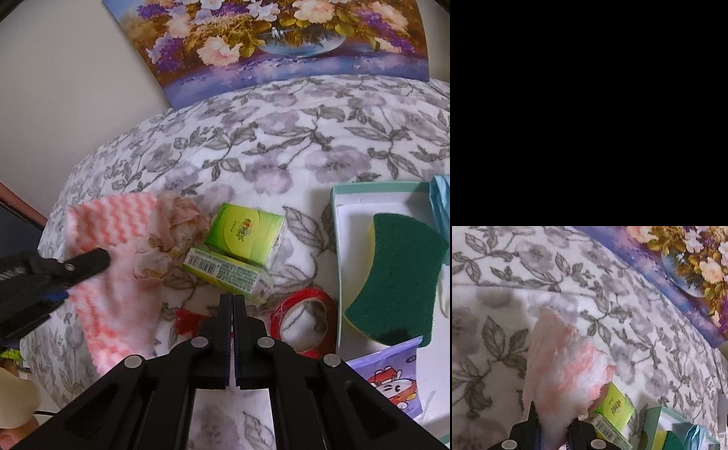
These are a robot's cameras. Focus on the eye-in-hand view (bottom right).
Camera distance of point column 464, row 289? Tell me briefly.
=> Around 19.0 centimeters.
Point column 468, row 266 from the pink-and-white cloth @ column 567, row 373, distance? Tell me briefly.
=> About 22.4 centimeters apart.
How far off is the pink-and-white cloth @ column 567, row 373 from whoever took this picture? Answer in a sentence.
=> The pink-and-white cloth @ column 567, row 373 sits about 10.1 centimeters away.
Identify whichever of point column 592, row 245 and point column 578, row 386 lies farther from the camera. Answer in a sentence.
=> Point column 592, row 245 is the more distant one.
Tell me which of point column 674, row 263 and point column 468, row 266 is more distant from the lens. Tell me briefly.
=> Point column 674, row 263.
Find the distance between point column 674, row 263 and point column 578, row 386. Tell me briefly.
=> roughly 43.4 centimeters
